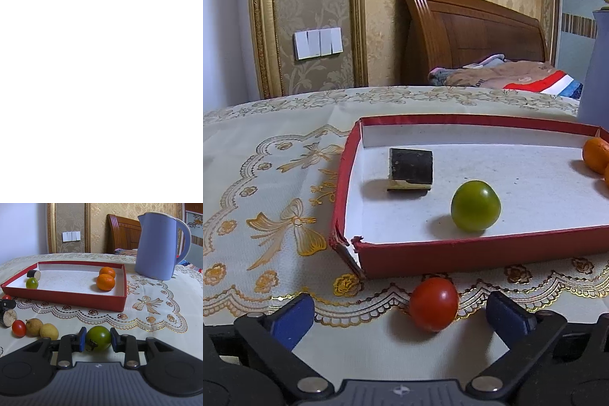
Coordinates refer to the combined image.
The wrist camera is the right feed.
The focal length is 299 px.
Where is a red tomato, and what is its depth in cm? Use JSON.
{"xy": [434, 303], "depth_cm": 14.0}
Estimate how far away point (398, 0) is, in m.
0.97
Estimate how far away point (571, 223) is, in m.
0.22
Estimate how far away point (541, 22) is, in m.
2.08
